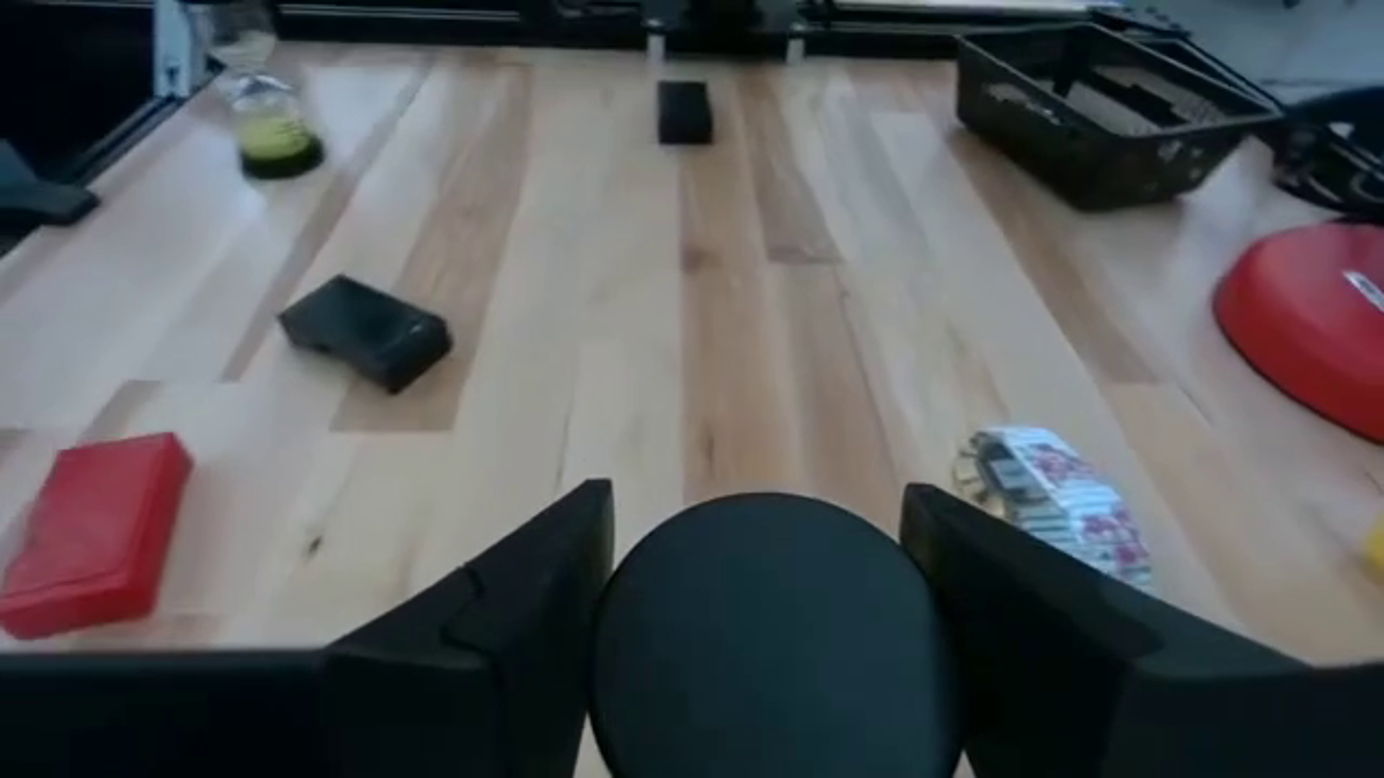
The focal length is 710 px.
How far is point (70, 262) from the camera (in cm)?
32.8
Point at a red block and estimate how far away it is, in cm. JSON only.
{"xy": [83, 573], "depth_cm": 19.9}
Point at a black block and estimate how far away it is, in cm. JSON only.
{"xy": [684, 106], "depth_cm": 44.8}
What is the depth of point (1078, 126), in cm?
37.7
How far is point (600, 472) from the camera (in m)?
0.254
